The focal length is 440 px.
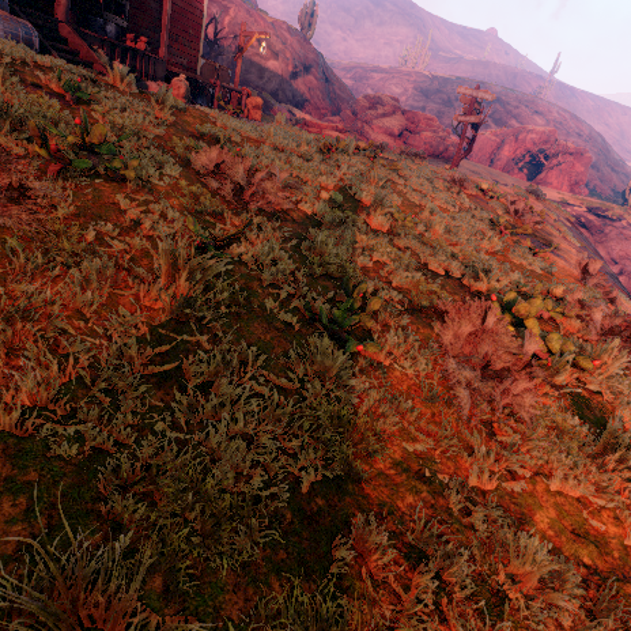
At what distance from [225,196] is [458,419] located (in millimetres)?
3771

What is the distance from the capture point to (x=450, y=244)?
7319 millimetres

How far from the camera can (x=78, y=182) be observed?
411cm

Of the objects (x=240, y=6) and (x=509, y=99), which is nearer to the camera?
(x=240, y=6)

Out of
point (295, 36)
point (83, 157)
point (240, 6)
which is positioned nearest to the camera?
point (83, 157)

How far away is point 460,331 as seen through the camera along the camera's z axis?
3598mm

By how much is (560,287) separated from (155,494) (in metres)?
6.49

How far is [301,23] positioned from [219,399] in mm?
42565

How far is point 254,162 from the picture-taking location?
231 inches

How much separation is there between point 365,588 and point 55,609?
3.93 feet

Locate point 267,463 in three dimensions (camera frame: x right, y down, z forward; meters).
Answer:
(-0.27, 0.82, 2.49)

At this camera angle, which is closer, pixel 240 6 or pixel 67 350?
pixel 67 350

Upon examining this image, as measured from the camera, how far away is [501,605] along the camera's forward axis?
2.29 metres

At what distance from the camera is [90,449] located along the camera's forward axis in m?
2.21

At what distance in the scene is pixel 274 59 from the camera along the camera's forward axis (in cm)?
3118

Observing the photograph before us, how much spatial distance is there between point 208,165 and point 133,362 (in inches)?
129

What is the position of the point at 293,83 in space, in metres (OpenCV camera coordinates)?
(-1.65, -17.58, 32.37)

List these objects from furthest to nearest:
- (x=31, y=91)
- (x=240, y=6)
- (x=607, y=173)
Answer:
(x=607, y=173), (x=240, y=6), (x=31, y=91)

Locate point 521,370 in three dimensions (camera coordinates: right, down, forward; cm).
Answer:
(191, 50, 397)

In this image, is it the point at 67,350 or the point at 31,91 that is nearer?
the point at 67,350

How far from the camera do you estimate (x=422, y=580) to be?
222 cm

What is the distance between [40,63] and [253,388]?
19.9 feet

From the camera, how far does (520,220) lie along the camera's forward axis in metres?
12.1
